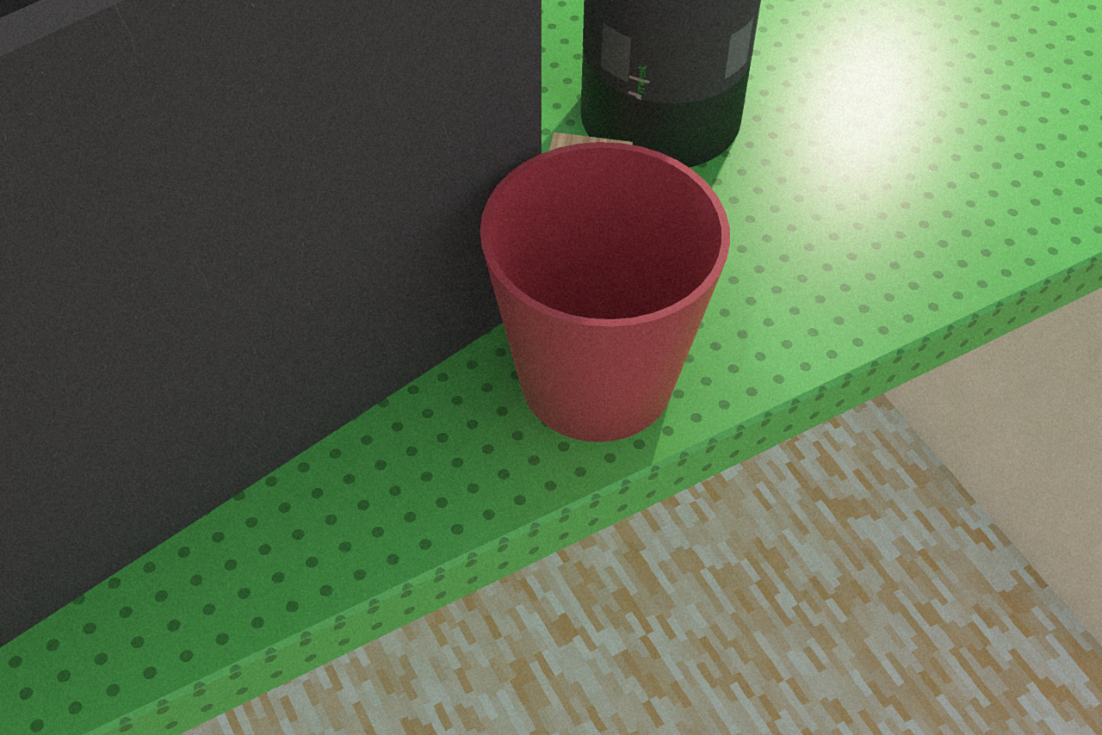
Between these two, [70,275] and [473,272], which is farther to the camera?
[473,272]

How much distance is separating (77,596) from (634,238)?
0.800 feet

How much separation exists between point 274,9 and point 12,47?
0.241 feet

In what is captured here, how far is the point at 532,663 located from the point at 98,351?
3.012 feet

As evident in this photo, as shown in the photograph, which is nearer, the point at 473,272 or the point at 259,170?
the point at 259,170

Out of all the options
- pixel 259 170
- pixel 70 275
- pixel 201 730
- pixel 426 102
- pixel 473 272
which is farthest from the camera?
pixel 201 730

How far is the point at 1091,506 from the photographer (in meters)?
1.213

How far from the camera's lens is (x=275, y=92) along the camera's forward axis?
38.6cm

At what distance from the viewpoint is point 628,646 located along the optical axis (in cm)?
128.0

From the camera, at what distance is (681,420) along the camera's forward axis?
0.524 metres

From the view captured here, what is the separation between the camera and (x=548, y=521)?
1.637ft

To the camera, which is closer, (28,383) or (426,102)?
(28,383)

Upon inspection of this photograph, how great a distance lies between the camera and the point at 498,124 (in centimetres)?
46.6

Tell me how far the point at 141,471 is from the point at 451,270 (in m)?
0.134

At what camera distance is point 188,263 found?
0.407 metres

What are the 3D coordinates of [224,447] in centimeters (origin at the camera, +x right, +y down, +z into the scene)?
(-11.7, 2.9, 47.8)

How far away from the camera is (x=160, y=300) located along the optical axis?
1.341ft

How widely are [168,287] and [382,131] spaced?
84 mm

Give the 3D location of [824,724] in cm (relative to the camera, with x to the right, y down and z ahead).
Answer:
(25.3, 33.0, 123.4)

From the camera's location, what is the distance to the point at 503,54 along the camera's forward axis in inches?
17.49

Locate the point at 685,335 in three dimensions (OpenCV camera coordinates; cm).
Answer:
(4.7, -1.1, 46.9)

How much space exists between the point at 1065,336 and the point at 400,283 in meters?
0.832

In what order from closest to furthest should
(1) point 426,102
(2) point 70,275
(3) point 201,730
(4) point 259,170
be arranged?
(2) point 70,275 → (4) point 259,170 → (1) point 426,102 → (3) point 201,730
